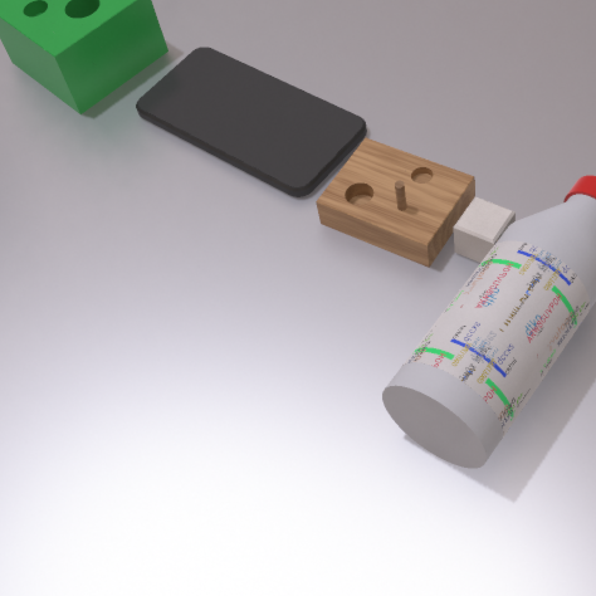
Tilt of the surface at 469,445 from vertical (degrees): 0 deg
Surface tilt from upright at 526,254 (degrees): 83 deg
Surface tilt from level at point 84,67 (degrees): 90 deg
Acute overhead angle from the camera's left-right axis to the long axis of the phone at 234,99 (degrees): 39 deg
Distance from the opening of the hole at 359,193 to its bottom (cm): 1 cm
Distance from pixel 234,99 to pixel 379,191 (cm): 14 cm
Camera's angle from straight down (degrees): 37 deg
